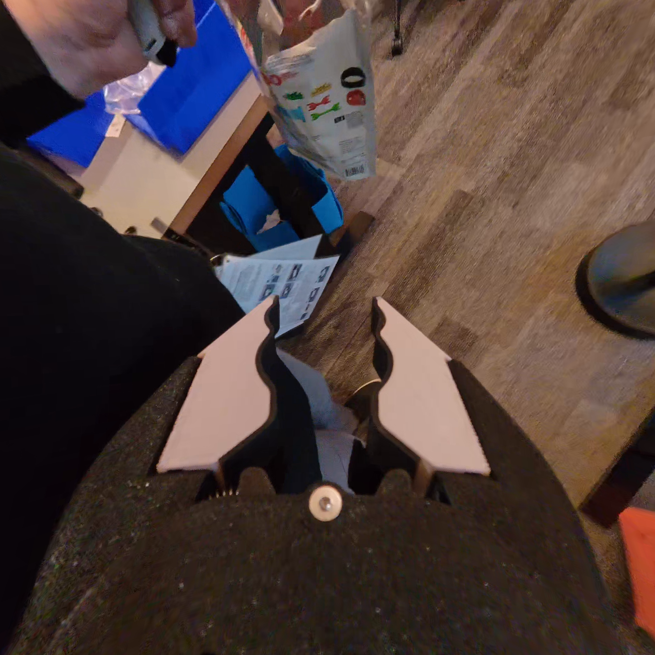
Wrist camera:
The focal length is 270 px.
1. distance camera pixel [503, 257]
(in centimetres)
105.6 cm.
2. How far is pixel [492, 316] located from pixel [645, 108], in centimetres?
94.5 cm.
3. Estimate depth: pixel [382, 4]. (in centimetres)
151.1 cm.
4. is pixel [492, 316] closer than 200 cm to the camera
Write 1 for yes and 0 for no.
1
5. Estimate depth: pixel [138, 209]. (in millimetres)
532 mm.
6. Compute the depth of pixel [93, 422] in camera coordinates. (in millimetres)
131 mm.
